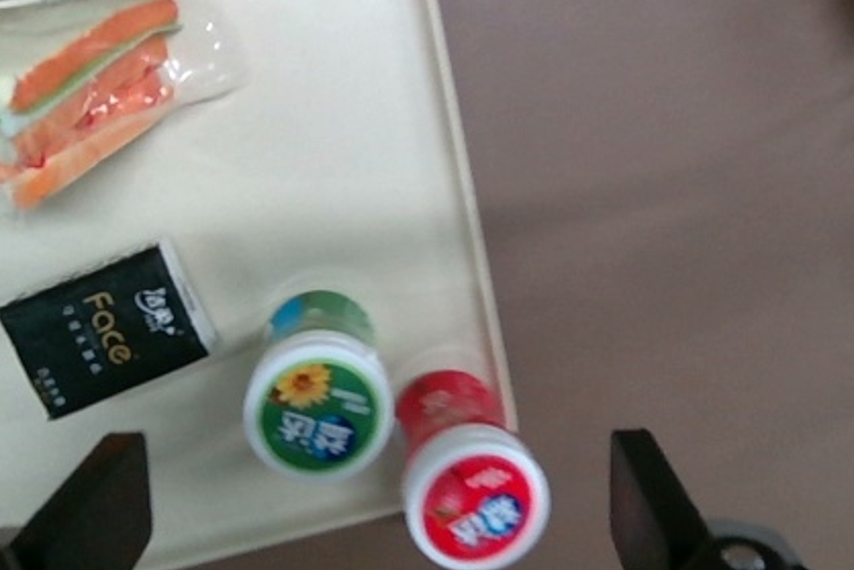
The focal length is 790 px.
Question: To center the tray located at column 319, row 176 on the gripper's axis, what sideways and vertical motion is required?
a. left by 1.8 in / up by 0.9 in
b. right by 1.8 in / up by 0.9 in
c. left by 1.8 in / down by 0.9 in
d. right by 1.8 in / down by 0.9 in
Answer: a.

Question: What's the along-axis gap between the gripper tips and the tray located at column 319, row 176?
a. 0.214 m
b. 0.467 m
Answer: a.

